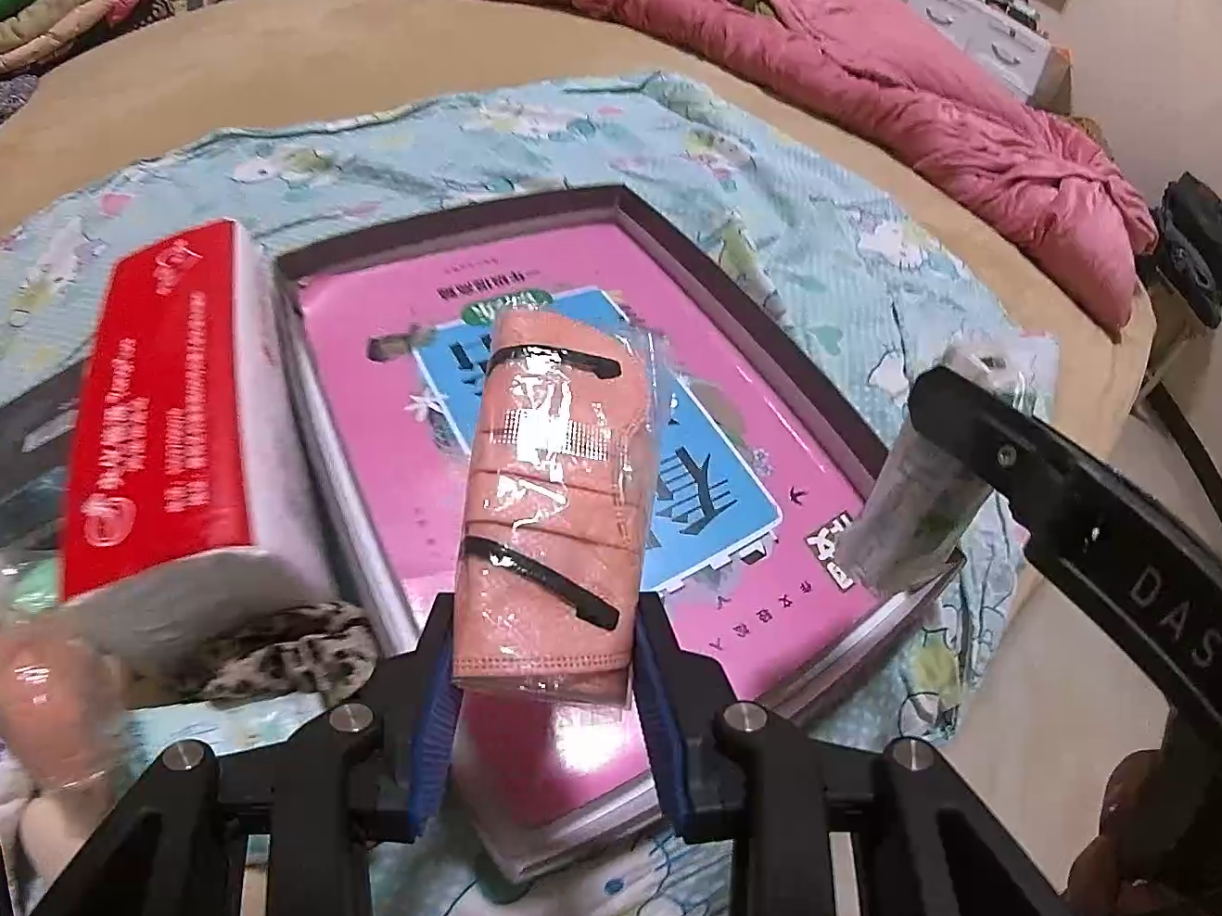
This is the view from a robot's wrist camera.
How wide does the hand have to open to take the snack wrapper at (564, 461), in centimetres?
4.0 cm
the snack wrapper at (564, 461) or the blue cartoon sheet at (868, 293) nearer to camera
the snack wrapper
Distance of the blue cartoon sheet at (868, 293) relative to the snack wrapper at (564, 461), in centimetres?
33.6 cm
